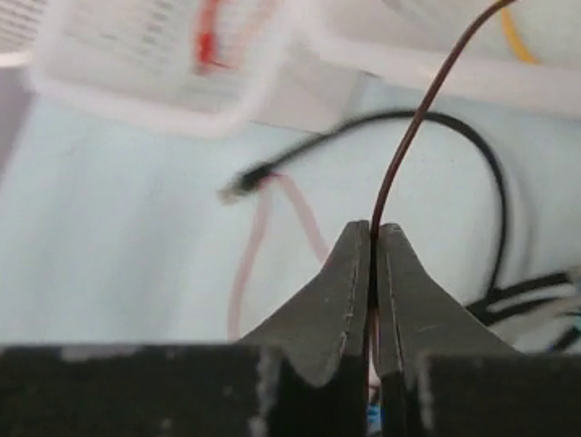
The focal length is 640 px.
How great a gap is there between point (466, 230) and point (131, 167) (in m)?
0.316

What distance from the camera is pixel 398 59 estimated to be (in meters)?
0.268

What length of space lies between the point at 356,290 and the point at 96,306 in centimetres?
46.3

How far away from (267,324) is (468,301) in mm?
258

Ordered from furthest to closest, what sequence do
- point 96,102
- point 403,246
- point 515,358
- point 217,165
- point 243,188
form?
point 217,165 > point 243,188 > point 96,102 > point 403,246 > point 515,358

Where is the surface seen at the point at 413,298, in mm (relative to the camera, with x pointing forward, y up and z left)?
(96, -12, -19)

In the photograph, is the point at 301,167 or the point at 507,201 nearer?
the point at 507,201

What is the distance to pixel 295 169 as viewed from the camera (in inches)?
17.03

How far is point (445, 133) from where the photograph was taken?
0.363 meters

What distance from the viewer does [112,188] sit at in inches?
22.16

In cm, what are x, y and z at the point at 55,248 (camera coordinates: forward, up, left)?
(59.1, -2.5, 20.3)

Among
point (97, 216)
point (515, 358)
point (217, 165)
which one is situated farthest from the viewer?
point (97, 216)

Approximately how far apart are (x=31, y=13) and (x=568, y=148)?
1.959 feet

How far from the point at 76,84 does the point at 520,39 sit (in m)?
0.301

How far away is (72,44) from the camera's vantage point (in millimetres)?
487

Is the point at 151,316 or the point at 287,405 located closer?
the point at 287,405

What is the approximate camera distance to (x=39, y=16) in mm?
704

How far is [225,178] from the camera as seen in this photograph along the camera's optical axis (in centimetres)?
47.6

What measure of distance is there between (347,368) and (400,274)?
0.040 metres

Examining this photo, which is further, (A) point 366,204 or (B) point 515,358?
(A) point 366,204

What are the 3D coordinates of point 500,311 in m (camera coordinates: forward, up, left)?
(0.293, -0.044, -0.100)

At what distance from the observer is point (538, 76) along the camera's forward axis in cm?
22.3

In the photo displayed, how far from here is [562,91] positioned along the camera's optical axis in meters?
0.215
